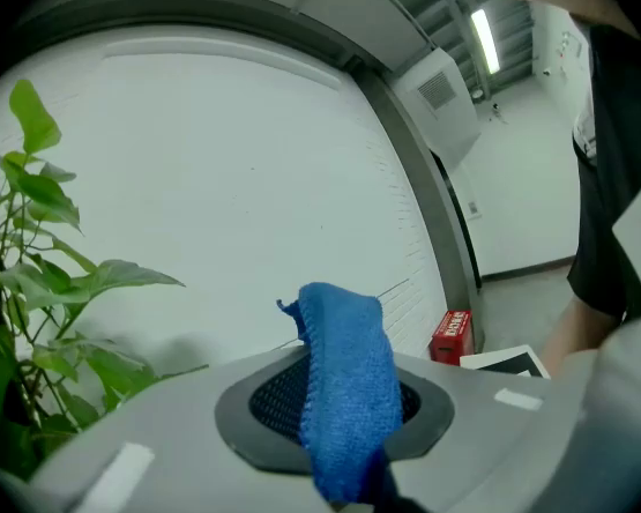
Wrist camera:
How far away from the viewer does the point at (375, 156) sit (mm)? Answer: 1136 millimetres
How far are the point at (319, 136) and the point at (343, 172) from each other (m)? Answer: 0.249 metres
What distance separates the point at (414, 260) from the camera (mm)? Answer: 1081 millimetres
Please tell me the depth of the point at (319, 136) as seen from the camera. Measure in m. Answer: 0.859 metres
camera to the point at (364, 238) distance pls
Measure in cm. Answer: 85.1 centimetres
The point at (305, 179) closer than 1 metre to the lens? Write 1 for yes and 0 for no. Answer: 1
